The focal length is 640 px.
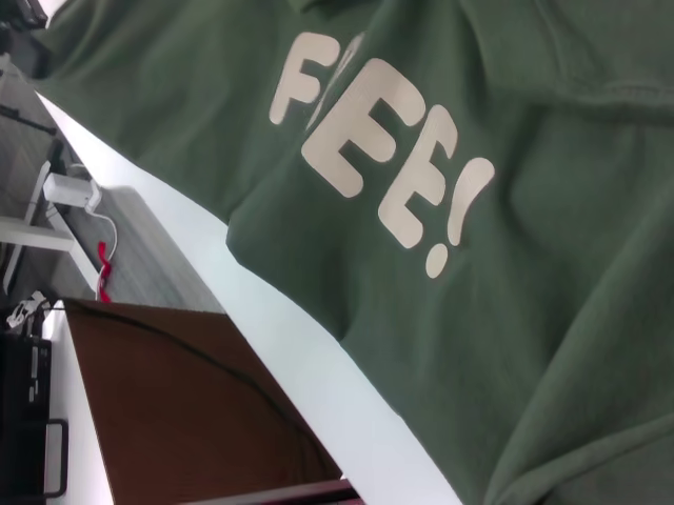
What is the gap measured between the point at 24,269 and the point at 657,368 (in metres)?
2.995

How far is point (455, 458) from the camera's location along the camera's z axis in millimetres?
234

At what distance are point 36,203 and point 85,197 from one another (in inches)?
14.60

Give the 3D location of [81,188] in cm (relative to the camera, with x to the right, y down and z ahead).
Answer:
(-91.8, -23.1, 226.0)

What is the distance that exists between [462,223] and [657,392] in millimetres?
88

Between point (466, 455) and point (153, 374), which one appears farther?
point (153, 374)

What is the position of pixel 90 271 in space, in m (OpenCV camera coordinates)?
(-0.929, 0.064, 2.362)

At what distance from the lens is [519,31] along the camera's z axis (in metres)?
0.239

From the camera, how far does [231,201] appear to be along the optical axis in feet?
1.118

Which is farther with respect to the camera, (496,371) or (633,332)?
(496,371)

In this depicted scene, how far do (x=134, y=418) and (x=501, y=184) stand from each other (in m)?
0.705

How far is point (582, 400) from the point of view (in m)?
0.201

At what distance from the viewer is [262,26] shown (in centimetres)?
34.8

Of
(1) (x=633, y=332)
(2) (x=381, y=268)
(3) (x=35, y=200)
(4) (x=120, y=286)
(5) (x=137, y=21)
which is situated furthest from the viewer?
(3) (x=35, y=200)

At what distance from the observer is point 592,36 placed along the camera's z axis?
22.0 centimetres

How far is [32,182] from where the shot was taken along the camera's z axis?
260.4 centimetres

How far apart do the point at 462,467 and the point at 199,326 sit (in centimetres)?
90.1

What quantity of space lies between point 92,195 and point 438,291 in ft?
7.416

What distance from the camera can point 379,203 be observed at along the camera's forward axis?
0.905 feet

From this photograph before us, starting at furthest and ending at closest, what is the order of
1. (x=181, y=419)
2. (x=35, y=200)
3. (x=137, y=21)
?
(x=35, y=200) → (x=181, y=419) → (x=137, y=21)

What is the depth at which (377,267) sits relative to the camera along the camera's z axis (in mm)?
273

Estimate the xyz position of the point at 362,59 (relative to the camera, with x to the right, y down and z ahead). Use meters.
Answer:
(0.009, -0.088, 0.289)

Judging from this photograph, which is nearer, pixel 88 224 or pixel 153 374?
pixel 153 374
